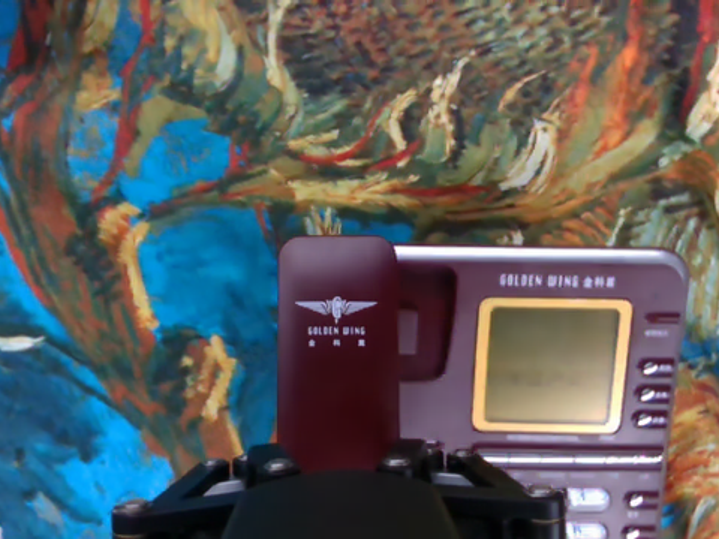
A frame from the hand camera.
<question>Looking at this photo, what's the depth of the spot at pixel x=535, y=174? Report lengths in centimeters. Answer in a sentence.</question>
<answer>Measured from the camera, the spot at pixel x=535, y=174 is 39.1 centimeters away.</answer>
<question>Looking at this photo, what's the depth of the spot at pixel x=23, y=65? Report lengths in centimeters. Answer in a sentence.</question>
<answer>Measured from the camera, the spot at pixel x=23, y=65 is 38.0 centimeters away.</answer>
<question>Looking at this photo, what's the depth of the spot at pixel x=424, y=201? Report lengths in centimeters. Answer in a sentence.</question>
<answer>Measured from the camera, the spot at pixel x=424, y=201 is 38.6 centimeters away.</answer>
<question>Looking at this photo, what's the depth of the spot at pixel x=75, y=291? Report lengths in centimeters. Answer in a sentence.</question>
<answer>Measured from the camera, the spot at pixel x=75, y=291 is 37.6 centimeters away.</answer>
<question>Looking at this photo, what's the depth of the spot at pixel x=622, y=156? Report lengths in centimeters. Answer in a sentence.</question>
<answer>Measured from the camera, the spot at pixel x=622, y=156 is 39.4 centimeters away.</answer>
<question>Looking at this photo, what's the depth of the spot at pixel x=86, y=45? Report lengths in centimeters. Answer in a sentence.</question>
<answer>Measured from the camera, the spot at pixel x=86, y=45 is 38.2 centimeters away.</answer>
